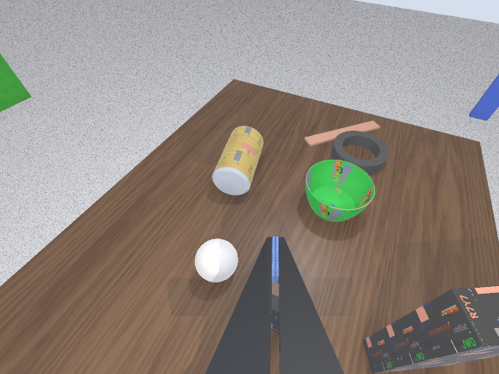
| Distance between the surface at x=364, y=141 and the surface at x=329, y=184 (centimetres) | 15.4 |
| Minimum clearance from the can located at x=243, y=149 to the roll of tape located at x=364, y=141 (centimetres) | 14.3 |
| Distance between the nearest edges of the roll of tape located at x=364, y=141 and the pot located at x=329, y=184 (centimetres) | 4.4 |
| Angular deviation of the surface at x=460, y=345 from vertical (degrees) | 0 |
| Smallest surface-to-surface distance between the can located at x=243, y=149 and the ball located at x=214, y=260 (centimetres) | 10.6 |
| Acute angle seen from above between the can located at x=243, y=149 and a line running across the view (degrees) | 77 |
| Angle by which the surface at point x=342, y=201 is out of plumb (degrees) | 90 |
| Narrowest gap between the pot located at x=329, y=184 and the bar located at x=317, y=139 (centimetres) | 11.1 |
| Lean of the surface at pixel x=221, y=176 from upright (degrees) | 1 |
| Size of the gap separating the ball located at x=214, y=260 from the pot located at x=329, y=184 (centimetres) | 14.0 |
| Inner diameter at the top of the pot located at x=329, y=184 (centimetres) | 10.7 |
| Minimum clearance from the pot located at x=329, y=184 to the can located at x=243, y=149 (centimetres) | 9.0 |
